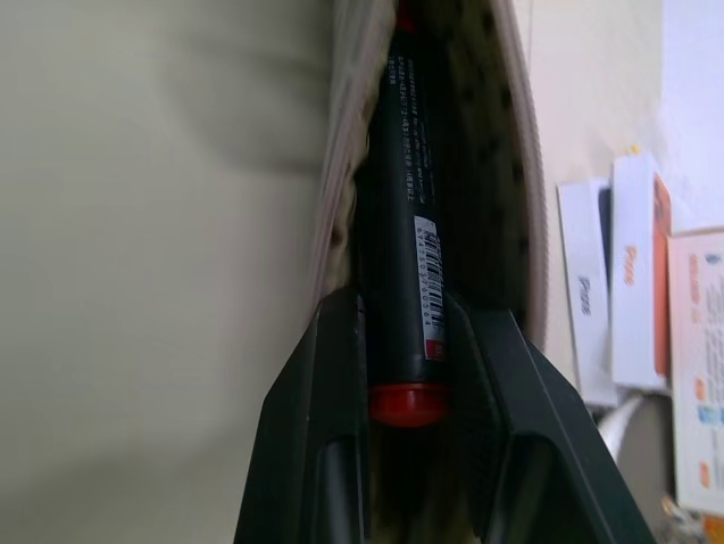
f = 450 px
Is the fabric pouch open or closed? The pouch is open.
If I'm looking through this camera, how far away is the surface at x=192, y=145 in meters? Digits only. 0.133
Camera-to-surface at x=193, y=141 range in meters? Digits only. 0.134
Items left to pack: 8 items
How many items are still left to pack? 8 items
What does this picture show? A dark gripper is at a black marker-like object with red ends, inside an open fabric pouch on a pale surface.
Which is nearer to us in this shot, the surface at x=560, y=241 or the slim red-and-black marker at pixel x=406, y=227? slim red-and-black marker at pixel x=406, y=227
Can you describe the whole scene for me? Two dark gripper fingers reach up from the bottom of the view, on either side of a black, red-ended cylinder with a barcode label that lies in an open, spotted fabric pouch. The pouch is on a pale surface, with a plain, shadowed area on the left. On the right are some white and orange boxes or packages, slightly out of focus.
